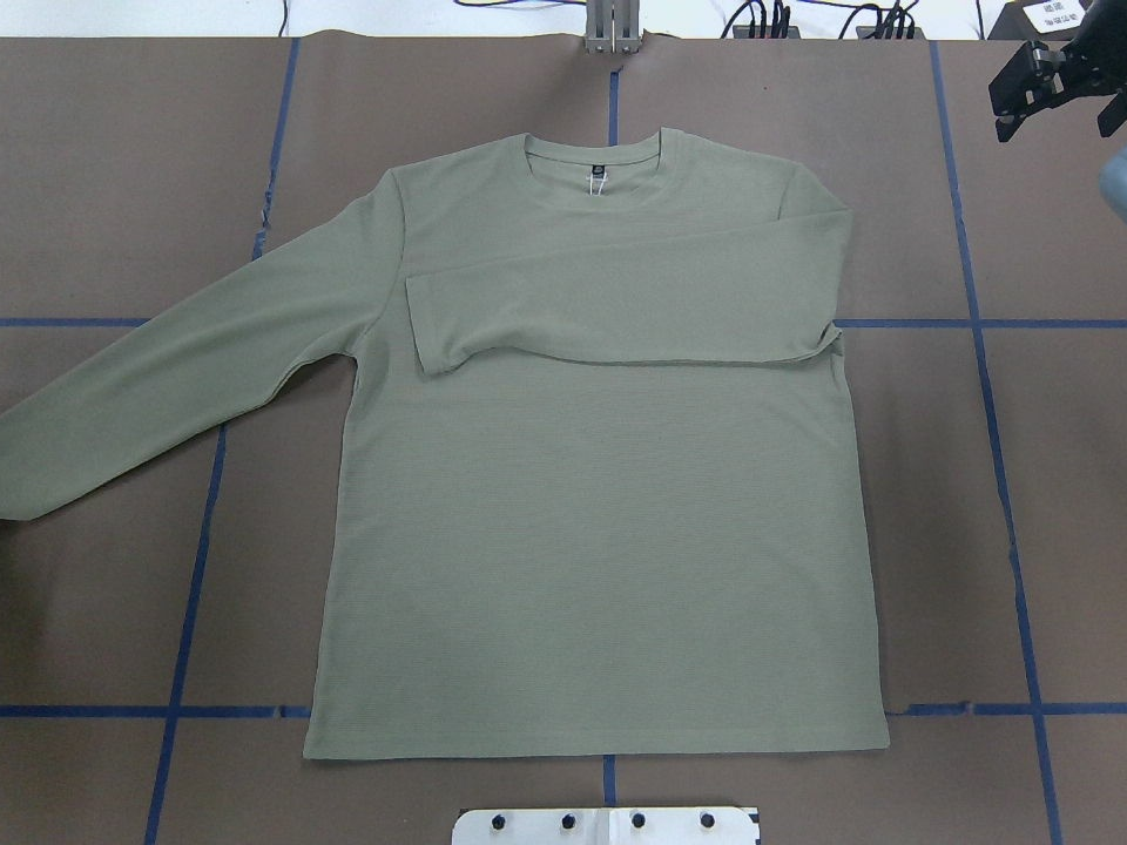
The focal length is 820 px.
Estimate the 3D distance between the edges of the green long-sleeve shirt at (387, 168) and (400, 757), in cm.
63.3
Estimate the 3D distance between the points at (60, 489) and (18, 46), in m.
0.610
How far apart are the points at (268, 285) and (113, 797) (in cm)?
51.6
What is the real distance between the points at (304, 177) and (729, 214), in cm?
49.5
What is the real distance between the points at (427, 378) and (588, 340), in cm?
17.4
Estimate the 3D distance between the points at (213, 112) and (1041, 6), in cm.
108.2
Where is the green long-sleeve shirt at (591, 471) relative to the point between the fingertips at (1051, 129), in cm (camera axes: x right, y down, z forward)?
-41.0, 30.7, 11.2
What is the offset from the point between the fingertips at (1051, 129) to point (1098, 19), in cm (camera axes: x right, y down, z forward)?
-3.5, -3.1, -13.4
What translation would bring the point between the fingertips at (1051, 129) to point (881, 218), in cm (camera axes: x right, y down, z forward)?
-8.2, 2.3, 22.4
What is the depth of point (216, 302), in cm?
89.7
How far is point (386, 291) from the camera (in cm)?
89.9
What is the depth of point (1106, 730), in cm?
75.8
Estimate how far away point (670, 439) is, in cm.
85.2
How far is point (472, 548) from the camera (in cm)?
80.3
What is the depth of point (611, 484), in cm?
82.9
